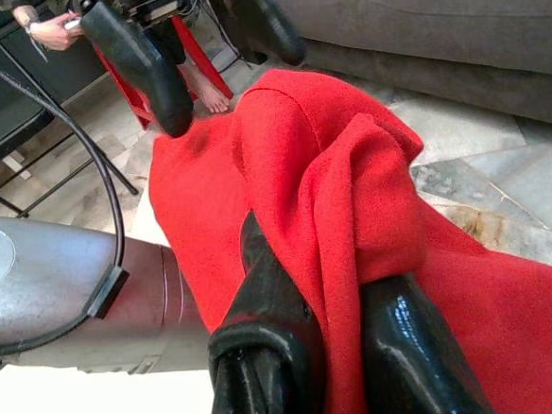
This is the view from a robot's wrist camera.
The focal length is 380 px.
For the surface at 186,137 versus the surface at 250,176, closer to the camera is the surface at 250,176.
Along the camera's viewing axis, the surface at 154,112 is 19.2 cm out.
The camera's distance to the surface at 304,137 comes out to 7.5 cm.
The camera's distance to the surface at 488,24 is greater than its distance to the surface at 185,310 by 43.9 cm.
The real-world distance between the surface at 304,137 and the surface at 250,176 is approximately 1.3 cm.
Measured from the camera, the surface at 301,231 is 6.5 cm away.
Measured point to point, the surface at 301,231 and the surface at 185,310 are 21.8 cm apart.
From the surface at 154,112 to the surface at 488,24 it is 74.3 cm.
